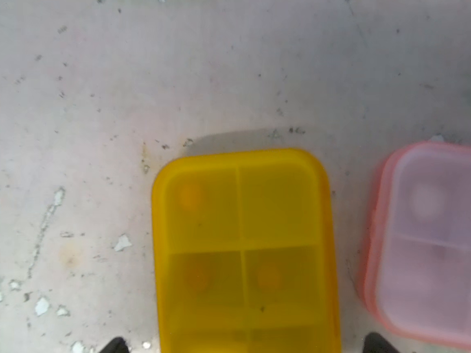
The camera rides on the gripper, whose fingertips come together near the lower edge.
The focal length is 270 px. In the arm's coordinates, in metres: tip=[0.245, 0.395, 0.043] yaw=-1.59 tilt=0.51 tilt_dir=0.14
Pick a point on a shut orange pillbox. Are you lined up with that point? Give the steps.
Shut orange pillbox: at (246, 284)
Spot straight below the gripper: (240, 344)
Offset right in the picture ≈ 0.002 m
Offset up in the picture ≈ 0.020 m
Picture right, in the arm's axes = (cos(yaw), sin(yaw)) = (cos(-1.59), sin(-1.59)) = (-0.019, -1.000)
Picture up, in the arm's axes = (-sin(yaw), cos(yaw)) = (1.000, -0.019)
Move = offset right × picture right + offset up × picture up = 0.002 × (-0.019, -1.000) + 0.020 × (1.000, -0.019) = (0.020, -0.002) m
Target = tip + move = (0.245, 0.395) + (0.020, -0.002) = (0.265, 0.393) m
Distance to move = √(0.020² + (-0.002)²) = 0.02010 m
Lined up (within 0.02 m)? 0.02010 ≥ 0.02, so no
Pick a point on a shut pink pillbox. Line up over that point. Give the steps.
Shut pink pillbox: at (470, 249)
Spot straight below the gripper: (240, 344)
Offset right in the picture ≈ 0.084 m
Offset up in the picture ≈ 0.032 m
Picture right, in the arm's axes = (cos(yaw), sin(yaw)) = (cos(-1.59), sin(-1.59)) = (-0.019, -1.000)
Picture up, in the arm's axes = (-sin(yaw), cos(yaw)) = (1.000, -0.019)
Move = offset right × picture right + offset up × picture up = 0.084 × (-0.019, -1.000) + 0.032 × (1.000, -0.019) = (0.030, -0.085) m
Target = tip + move = (0.245, 0.395) + (0.030, -0.085) = (0.275, 0.310) m
Distance to move = √(0.030² + (-0.085)²) = 0.090 m
Already lined up (within 0.02 m)? 0.090 ≥ 0.02, so no
